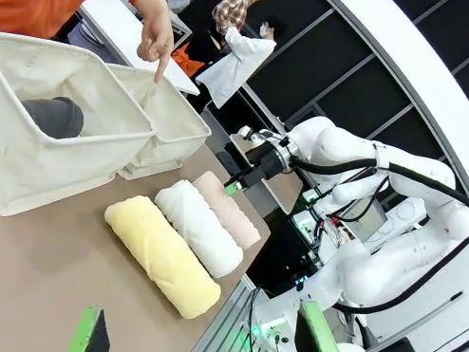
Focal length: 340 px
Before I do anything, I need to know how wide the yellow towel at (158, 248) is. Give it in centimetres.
7.7 centimetres.
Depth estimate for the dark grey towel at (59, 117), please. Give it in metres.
0.500 metres.
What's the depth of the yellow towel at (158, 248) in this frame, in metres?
0.527 metres.
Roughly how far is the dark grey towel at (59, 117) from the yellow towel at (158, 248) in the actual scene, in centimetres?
26.1 centimetres.
